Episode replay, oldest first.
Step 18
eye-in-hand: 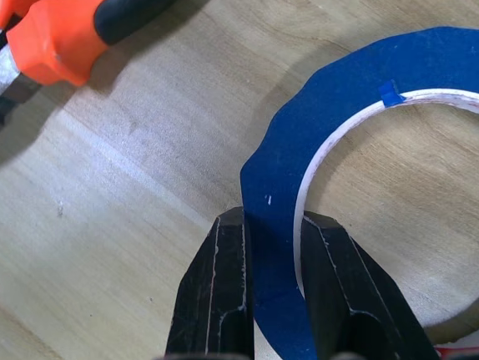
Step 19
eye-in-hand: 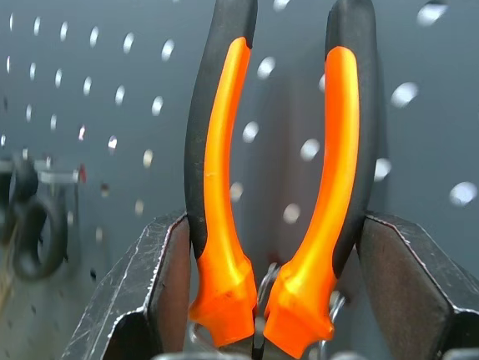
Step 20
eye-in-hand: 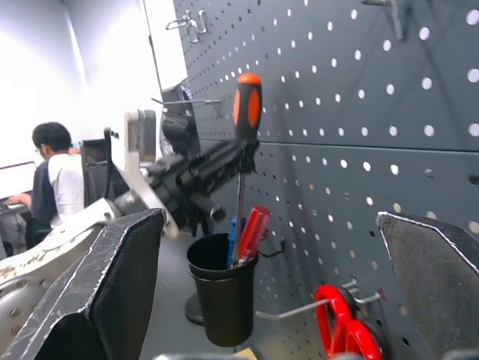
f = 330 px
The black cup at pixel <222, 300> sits 36 cm from the camera.
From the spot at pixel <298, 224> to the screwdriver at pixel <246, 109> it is 13 cm.
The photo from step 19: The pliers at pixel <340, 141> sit 9 cm from the camera.
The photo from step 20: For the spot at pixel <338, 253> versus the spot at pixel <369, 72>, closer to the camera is the spot at pixel <369, 72>.
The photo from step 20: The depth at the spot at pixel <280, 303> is 44 cm.
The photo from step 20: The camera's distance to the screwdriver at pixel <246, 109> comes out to 32 cm.
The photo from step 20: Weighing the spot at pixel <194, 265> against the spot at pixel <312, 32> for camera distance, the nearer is the spot at pixel <312, 32>.
